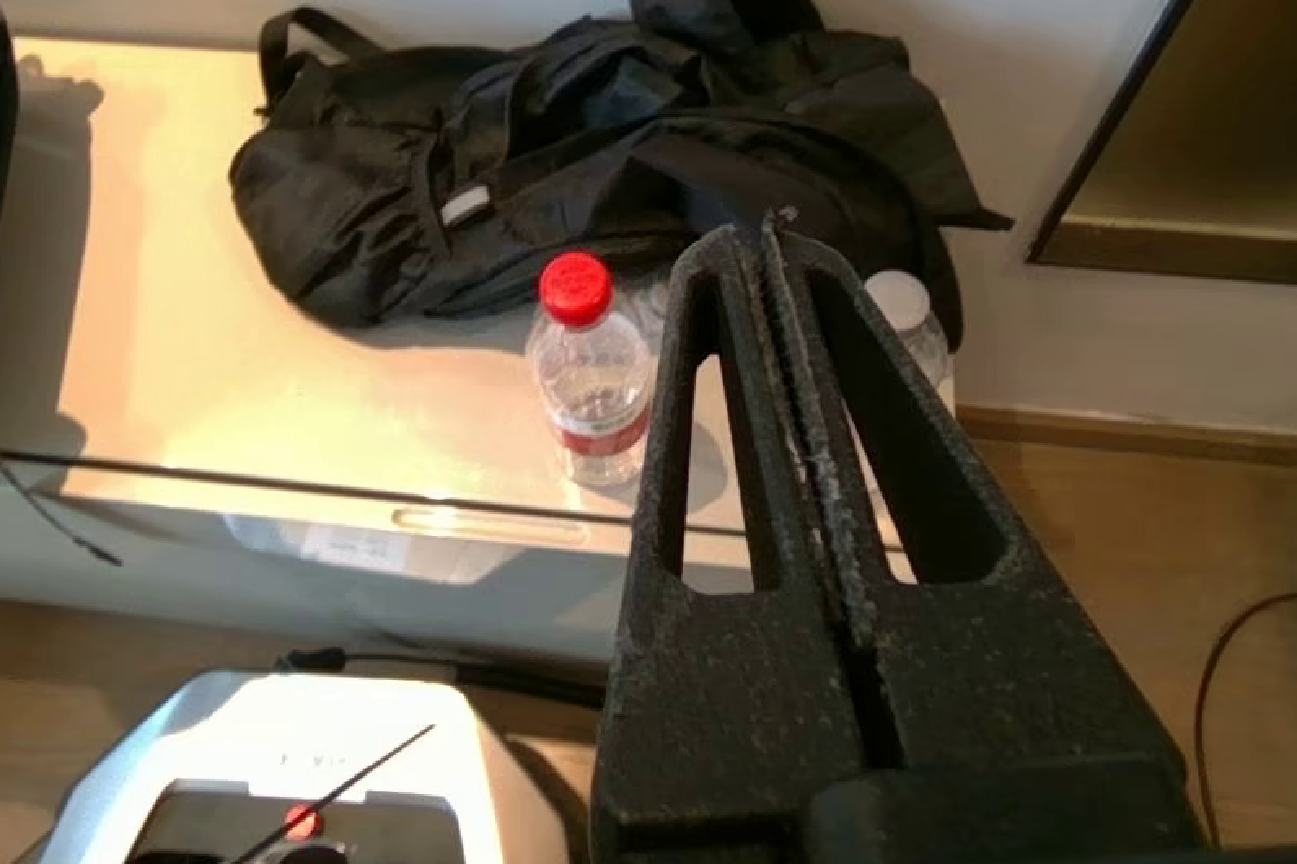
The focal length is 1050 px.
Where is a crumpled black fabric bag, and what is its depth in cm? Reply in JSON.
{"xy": [574, 137], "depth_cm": 67.9}
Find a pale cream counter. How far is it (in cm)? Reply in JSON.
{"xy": [150, 359], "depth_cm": 72.8}
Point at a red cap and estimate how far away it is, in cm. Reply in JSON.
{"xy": [577, 287], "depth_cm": 47.8}
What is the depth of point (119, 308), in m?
0.748
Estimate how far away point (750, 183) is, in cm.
60.8
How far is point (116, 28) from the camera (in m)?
0.863
